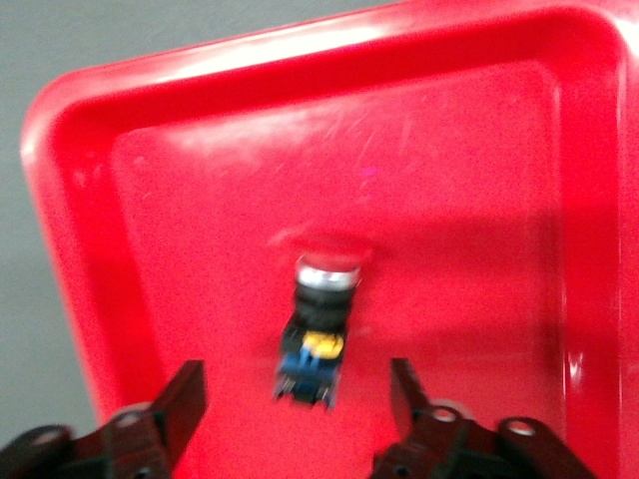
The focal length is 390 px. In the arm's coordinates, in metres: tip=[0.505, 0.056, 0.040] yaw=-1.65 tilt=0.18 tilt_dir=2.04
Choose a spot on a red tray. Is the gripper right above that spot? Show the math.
Red tray: pixel (449, 144)
Where the gripper would land: (304, 373)
Error right in the picture ≈ 0.065 m
Error up in the picture ≈ 0.102 m
Picture right, in the arm's axes = (cos(yaw), sin(yaw)) = (cos(-1.65), sin(-1.65)) = (-0.079, -0.997)
Picture up, in the arm's axes = (-sin(yaw), cos(yaw)) = (0.997, -0.079)
Move = error right × picture right + error up × picture up = 0.065 × (-0.079, -0.997) + 0.102 × (0.997, -0.079) = (0.097, -0.073) m
Target = tip + move = (0.505, 0.056) + (0.097, -0.073) = (0.602, -0.017) m
Length of the move = √(0.097² + (-0.073)²) = 0.121 m
Lined up (within 0.02 m)? 0.121 ≥ 0.02, so no
